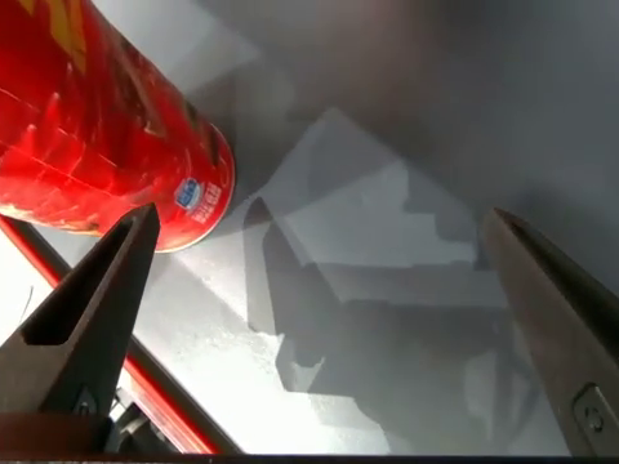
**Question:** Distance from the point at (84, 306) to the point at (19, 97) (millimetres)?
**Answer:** ~45 mm

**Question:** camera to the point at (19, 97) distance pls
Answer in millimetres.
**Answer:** The camera is 85 mm from the point at (19, 97).

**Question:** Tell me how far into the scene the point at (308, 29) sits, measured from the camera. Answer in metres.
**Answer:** That's 0.212 m.

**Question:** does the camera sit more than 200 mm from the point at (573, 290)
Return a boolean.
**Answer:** False

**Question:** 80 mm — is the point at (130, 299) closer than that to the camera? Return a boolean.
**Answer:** False

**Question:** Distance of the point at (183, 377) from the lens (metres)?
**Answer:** Close to 0.193 m.

